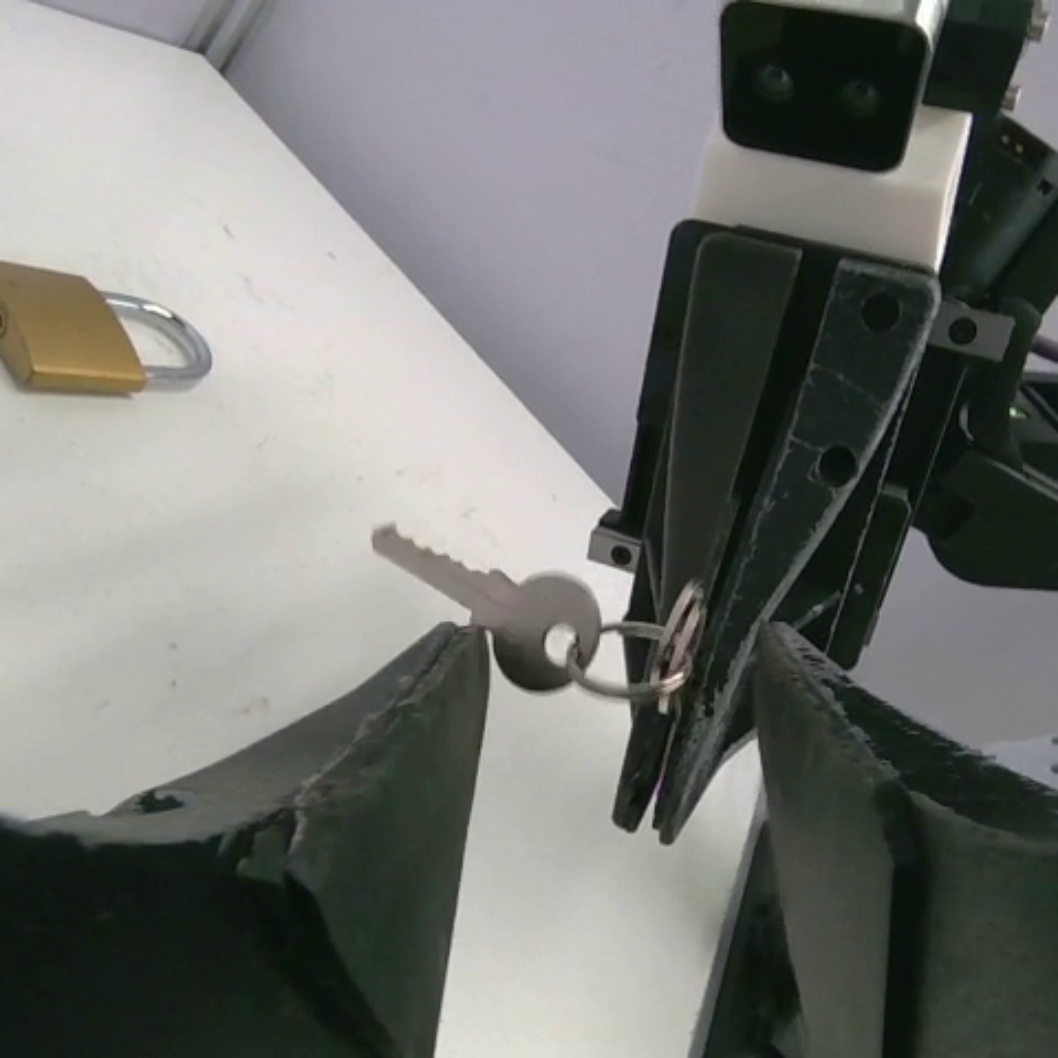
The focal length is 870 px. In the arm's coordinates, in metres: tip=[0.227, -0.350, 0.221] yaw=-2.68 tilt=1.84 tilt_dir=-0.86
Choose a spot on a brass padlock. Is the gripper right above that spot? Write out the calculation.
Brass padlock: pixel (56, 329)
Where the gripper would land: below the picture
Offset right in the picture ≈ -0.172 m
Offset up in the picture ≈ 0.233 m
Picture right, in the arm's axes = (cos(yaw), sin(yaw)) = (cos(-2.68), sin(-2.68)) = (-0.895, -0.445)
Picture up, in the arm's axes = (-sin(yaw), cos(yaw)) = (0.445, -0.895)
Move = offset right · picture right + offset up · picture up = -0.172 · (-0.895, -0.445) + 0.233 · (0.445, -0.895) = (0.258, -0.132) m
Target = tip + move = (0.227, -0.350) + (0.258, -0.132) = (0.485, -0.482) m
Length of the move = √(0.258² + (-0.132)²) = 0.290 m
Lined up (within 0.02 m)? 0.290 ≥ 0.02, so no
